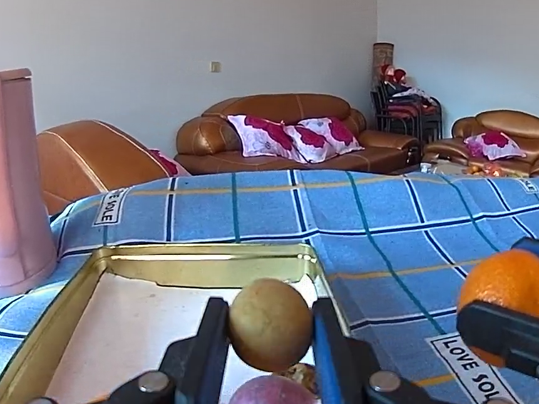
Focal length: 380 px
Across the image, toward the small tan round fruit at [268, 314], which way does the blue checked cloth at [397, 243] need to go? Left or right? left
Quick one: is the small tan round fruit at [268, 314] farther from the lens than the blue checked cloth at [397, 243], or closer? closer
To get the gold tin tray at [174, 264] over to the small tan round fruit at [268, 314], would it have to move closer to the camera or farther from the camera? closer
